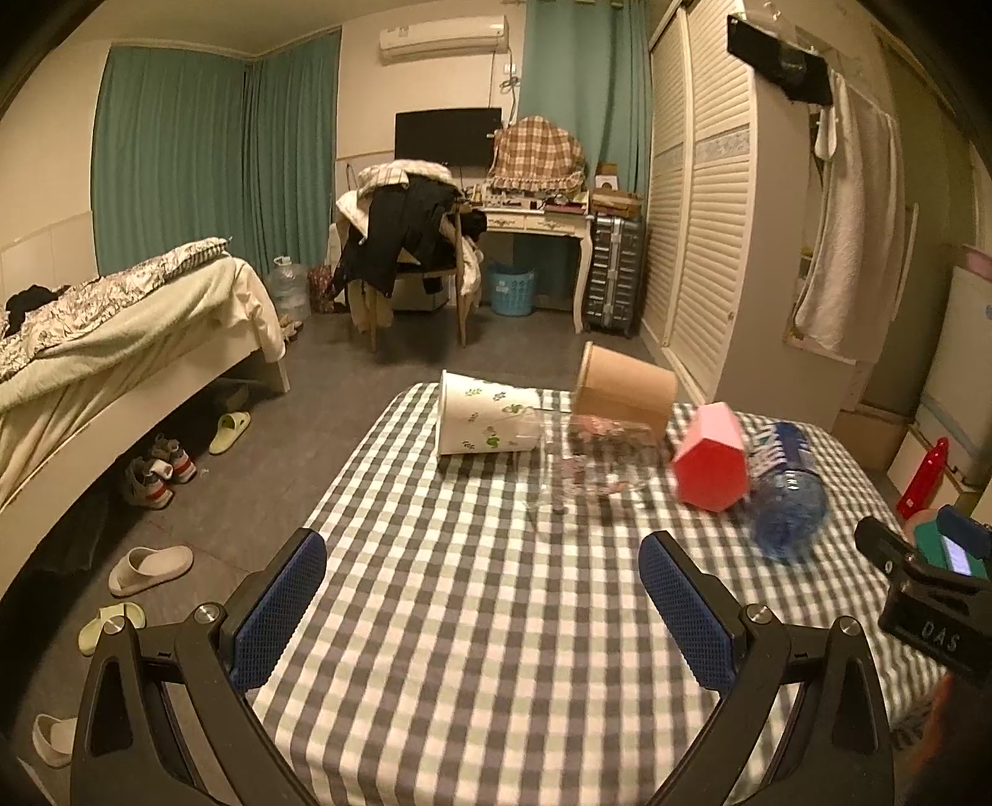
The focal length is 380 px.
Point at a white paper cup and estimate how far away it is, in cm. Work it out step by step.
Position in the image: (480, 415)
Edges: (437, 413), (538, 413)
Size in the image = 538 - 437 = 101 px
Real size ≈ 7.8 cm
Depth = focal length × real size / size in the image = 380 × 7.8 / 101 = 29.3 cm
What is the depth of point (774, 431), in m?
0.253
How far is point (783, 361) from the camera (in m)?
0.927
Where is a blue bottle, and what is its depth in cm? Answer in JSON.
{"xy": [787, 485], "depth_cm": 20.2}
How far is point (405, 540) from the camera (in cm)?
24.4
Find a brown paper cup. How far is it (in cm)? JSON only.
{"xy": [621, 387], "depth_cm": 29.9}
